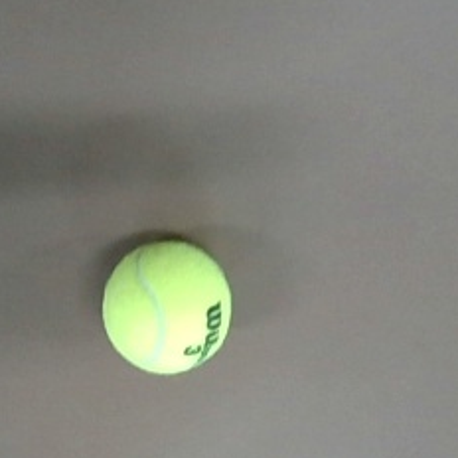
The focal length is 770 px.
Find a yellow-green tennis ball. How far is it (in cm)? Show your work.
Pixel: (168, 295)
Edge pixels: (166, 241), (166, 374)
Apparent span = 374 - 241 = 133 px
Real span ~ 6.3 cm
Distance from the camera = focal length * real span / apparent span = 770 * 6.3 / 133 = 36.5 cm
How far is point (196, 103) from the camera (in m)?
0.370
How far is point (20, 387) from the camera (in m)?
0.448
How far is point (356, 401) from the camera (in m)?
0.460
